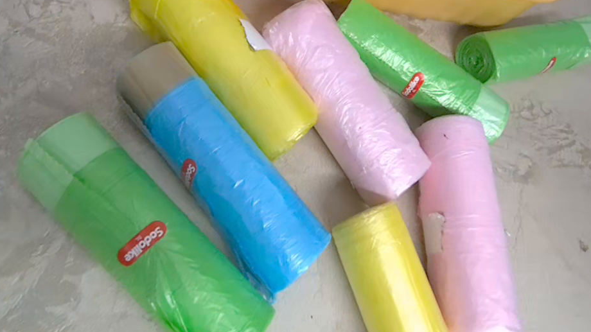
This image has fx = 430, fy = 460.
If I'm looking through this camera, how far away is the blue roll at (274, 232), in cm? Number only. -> 23.2
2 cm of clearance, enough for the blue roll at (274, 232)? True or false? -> False
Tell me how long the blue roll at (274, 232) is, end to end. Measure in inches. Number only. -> 5.6
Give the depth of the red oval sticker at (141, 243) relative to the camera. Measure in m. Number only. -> 0.210
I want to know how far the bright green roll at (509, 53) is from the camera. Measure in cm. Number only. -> 34.8
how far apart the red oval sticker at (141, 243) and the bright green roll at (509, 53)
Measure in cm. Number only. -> 29.8
